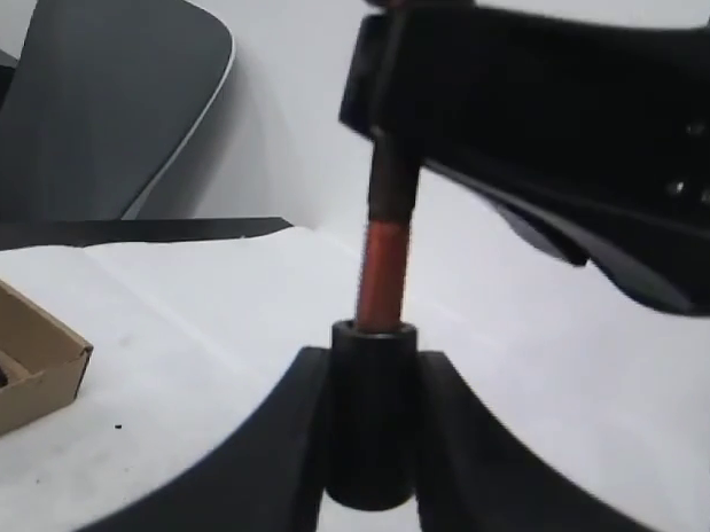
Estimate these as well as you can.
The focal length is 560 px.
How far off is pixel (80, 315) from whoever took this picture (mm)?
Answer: Around 466 mm
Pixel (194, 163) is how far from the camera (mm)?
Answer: Around 1017 mm
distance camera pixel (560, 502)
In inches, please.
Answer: Around 2.7 in
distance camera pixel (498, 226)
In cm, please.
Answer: Around 72.6 cm
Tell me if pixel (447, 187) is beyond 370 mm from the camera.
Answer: Yes
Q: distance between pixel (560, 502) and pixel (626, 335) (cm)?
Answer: Around 65.9 cm
